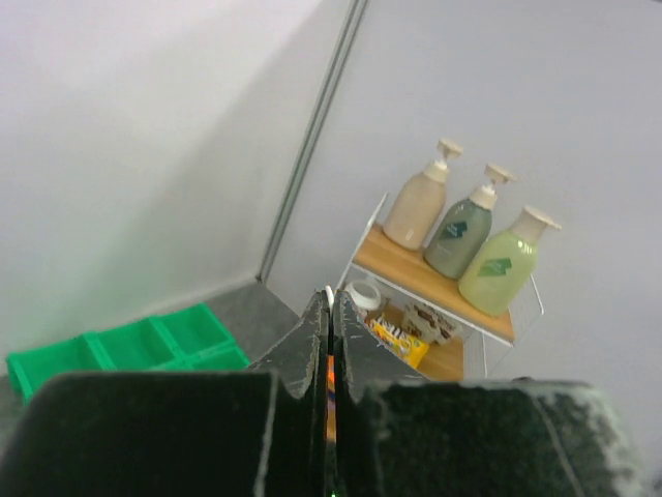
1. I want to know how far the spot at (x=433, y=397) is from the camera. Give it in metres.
0.033 m
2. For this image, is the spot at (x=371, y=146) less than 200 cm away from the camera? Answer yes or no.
Yes
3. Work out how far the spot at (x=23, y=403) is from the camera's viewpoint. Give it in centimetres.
69.0 cm
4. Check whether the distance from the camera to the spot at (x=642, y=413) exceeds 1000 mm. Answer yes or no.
No
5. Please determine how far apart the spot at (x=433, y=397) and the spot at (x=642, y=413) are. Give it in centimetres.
94.3 cm
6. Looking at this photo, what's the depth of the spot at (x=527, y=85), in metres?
0.759 m
